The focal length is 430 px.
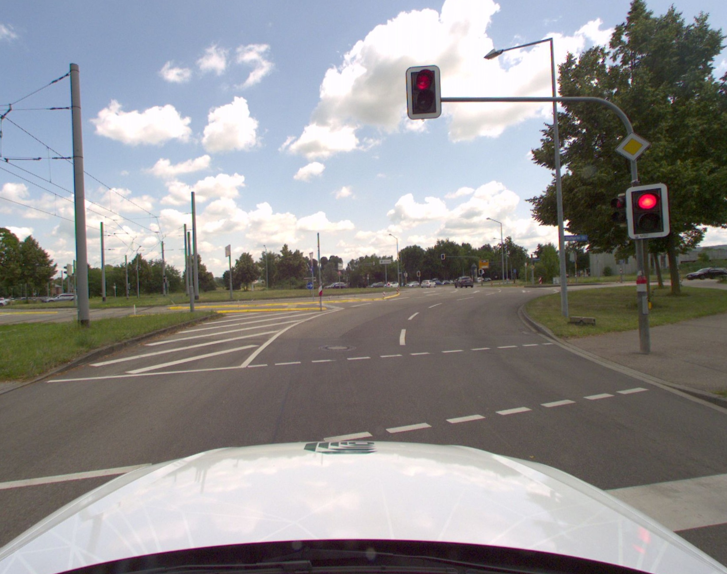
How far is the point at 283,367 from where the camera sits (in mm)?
7405

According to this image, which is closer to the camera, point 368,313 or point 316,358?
point 316,358

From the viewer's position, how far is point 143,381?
6.50 m

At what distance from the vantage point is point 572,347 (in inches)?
384

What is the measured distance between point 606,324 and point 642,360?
522 cm

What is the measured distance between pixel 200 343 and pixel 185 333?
2316 mm

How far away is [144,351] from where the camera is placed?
929cm

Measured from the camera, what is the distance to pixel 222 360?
814 cm

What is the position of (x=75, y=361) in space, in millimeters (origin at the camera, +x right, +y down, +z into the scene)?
(-5404, 1367, 7662)

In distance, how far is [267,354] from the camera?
8.68 meters

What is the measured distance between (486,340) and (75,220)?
12.8 m

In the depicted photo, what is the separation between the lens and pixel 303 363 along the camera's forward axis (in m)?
7.81

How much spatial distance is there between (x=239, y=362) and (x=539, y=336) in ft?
25.5

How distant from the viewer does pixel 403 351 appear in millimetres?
9018

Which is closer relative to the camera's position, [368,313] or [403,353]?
[403,353]

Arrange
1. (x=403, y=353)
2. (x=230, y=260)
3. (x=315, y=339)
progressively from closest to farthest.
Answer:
(x=403, y=353), (x=315, y=339), (x=230, y=260)

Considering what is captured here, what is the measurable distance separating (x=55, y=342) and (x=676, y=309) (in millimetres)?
20582

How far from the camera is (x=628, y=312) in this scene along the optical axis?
16506 mm

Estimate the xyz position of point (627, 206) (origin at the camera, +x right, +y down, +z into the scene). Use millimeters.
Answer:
(4913, -1505, 8412)

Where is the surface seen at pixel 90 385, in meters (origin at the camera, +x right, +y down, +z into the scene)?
(-4.17, 1.47, 6.26)

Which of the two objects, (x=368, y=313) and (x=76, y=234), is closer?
(x=76, y=234)

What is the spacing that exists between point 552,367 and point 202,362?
624 centimetres

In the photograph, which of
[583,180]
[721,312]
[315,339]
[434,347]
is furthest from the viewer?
[583,180]
